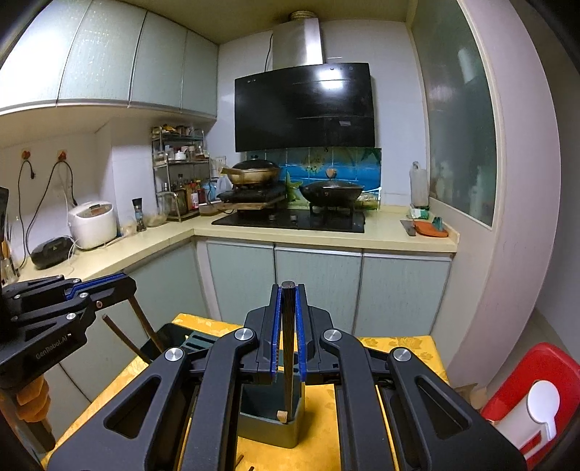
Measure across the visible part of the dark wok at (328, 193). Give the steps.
Real size ≈ 27.3 cm
Edge pixels: (301, 193), (360, 193)
Apparent size = 360 - 301 = 59 px
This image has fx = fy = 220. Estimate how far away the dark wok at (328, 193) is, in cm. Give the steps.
Depth = focal length * real size / apparent size = 220 * 27.3 / 59 = 101.8 cm
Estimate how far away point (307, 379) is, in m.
0.064
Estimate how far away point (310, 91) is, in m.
1.051
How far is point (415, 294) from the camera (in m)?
0.787
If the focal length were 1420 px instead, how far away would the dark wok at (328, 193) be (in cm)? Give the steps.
Depth = focal length * real size / apparent size = 1420 * 27.3 / 59 = 657.1 cm
